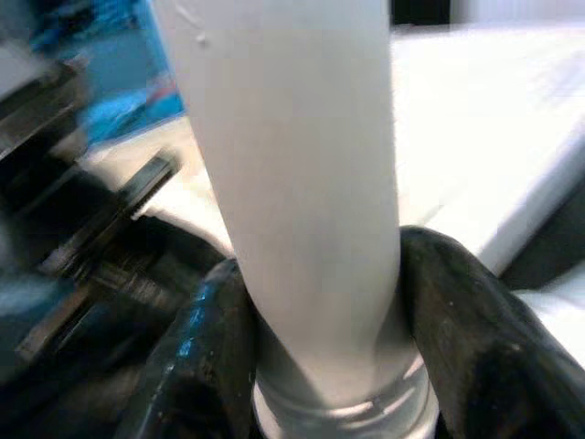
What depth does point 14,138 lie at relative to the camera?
9.7 centimetres

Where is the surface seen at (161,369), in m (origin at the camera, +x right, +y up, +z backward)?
(-0.020, -0.024, -0.057)

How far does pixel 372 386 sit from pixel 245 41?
71mm

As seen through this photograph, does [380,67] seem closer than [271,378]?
Yes

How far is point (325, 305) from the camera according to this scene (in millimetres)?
70

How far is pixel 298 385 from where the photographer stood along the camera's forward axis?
0.079m

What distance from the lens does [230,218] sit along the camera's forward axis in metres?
0.067

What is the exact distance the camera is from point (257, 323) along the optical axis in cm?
7.8

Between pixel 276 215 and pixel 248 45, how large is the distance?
0.027 m

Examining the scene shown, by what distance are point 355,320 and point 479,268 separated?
0.082 feet

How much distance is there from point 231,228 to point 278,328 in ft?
0.076

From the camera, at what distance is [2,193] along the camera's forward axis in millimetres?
108

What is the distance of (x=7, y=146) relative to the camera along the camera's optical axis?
0.097m

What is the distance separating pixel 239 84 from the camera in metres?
0.057

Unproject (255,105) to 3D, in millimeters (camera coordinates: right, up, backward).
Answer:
(-6, 17, -57)

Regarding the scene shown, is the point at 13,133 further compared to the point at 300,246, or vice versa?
the point at 13,133

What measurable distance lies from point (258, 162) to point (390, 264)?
1.29 inches

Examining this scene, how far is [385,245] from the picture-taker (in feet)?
0.226

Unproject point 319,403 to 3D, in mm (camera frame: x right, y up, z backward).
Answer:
(6, -41, -80)
